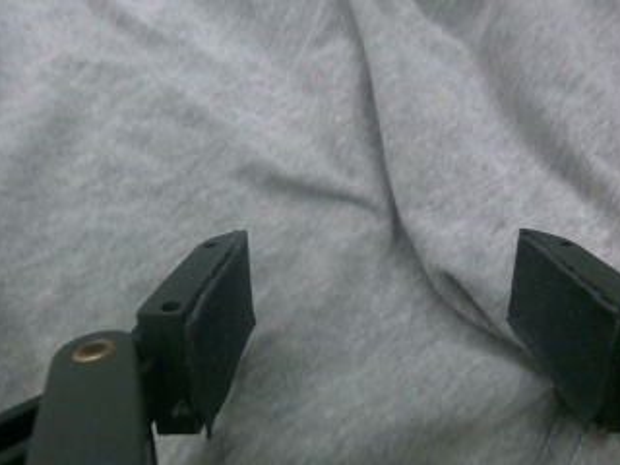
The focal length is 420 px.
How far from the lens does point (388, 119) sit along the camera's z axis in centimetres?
15.0

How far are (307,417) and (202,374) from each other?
0.160 feet

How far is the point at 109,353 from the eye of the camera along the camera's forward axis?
0.212 feet

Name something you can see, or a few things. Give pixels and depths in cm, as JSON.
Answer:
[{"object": "cloth", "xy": [338, 146], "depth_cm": 15.1}]

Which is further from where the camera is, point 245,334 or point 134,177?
point 134,177

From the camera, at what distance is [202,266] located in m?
0.081

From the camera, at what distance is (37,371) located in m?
0.106

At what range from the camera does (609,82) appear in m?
0.160

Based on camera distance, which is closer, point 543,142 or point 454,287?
point 454,287

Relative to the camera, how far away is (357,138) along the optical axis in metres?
0.153

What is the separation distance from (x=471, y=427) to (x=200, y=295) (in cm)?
7.9

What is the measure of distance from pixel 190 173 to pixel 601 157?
0.468 ft

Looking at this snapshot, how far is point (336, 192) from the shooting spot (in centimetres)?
14.5

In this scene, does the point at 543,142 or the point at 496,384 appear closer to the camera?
the point at 496,384

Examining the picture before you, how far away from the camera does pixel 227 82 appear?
0.164 m

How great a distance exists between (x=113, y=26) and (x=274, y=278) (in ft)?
0.415

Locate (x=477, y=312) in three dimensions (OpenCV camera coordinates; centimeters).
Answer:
(4.9, 2.3, 11.9)

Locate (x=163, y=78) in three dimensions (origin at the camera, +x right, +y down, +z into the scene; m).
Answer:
(-0.054, -0.057, 0.159)
